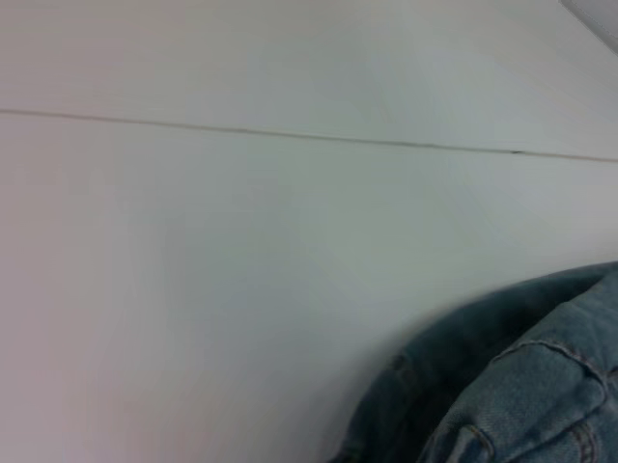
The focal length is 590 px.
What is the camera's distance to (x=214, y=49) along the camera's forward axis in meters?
0.460

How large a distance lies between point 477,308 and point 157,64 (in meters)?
0.271

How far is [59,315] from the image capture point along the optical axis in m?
0.256

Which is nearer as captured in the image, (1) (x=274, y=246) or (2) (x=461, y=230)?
(1) (x=274, y=246)

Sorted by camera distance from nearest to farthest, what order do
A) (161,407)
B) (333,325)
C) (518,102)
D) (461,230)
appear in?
(161,407), (333,325), (461,230), (518,102)

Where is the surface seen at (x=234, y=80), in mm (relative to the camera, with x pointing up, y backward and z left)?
(115, -441, 51)

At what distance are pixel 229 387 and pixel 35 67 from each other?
0.768ft

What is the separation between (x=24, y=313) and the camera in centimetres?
25.1

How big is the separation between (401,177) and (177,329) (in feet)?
0.758

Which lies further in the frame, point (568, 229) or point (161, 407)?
point (568, 229)

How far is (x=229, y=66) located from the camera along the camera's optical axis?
452mm

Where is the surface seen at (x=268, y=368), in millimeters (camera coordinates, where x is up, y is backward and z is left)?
(-64, -280, 16)

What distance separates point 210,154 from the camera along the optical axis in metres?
0.370

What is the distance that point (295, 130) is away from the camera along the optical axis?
0.428m

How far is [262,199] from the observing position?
0.361 metres

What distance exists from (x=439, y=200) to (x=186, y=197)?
200 mm

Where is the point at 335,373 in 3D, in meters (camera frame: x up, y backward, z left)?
(-0.069, -0.293, -0.017)

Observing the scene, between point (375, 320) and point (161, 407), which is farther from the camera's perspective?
point (375, 320)

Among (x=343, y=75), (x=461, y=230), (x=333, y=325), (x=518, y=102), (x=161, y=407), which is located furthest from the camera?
(x=518, y=102)

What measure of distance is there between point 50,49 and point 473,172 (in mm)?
332

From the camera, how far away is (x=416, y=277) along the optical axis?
0.370m

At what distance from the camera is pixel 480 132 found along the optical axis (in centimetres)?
55.2

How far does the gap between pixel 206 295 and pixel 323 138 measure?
186 millimetres
